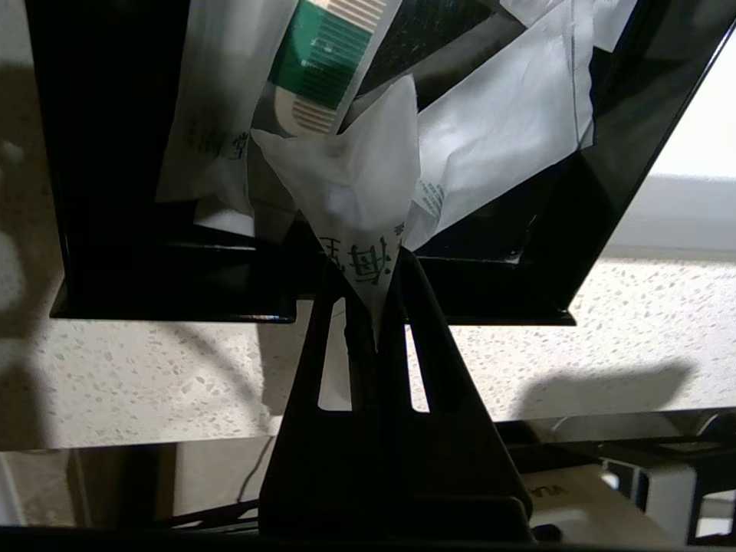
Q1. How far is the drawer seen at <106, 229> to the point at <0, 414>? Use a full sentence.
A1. Taking depth into account, the drawer seen at <106, 229> and the point at <0, 414> are 13 centimeters apart.

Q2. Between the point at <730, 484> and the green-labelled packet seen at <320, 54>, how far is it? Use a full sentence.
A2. Measured point to point, the green-labelled packet seen at <320, 54> and the point at <730, 484> are 60 centimeters apart.

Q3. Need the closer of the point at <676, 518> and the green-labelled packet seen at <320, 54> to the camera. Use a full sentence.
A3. Looking at the point at <676, 518> and the green-labelled packet seen at <320, 54>, what sits nearer the lens is the green-labelled packet seen at <320, 54>.

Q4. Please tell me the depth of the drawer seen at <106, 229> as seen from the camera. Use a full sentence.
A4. The distance between the lens and the drawer seen at <106, 229> is 19 centimeters.

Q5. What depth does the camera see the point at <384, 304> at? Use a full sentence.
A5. The distance between the lens and the point at <384, 304> is 11 centimeters.

